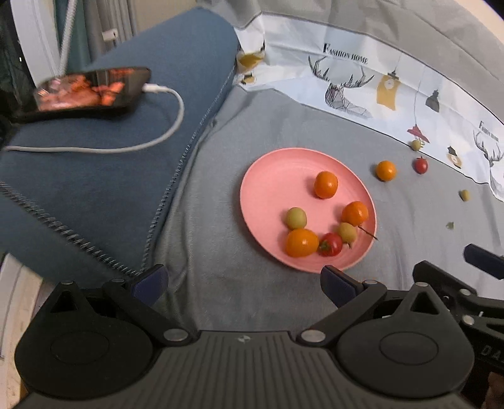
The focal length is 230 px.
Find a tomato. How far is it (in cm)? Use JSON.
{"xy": [331, 243], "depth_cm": 27.7}
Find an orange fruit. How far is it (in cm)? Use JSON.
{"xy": [326, 181], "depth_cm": 31.8}
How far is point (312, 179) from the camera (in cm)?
35.0
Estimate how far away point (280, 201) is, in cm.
32.4
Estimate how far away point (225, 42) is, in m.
0.384
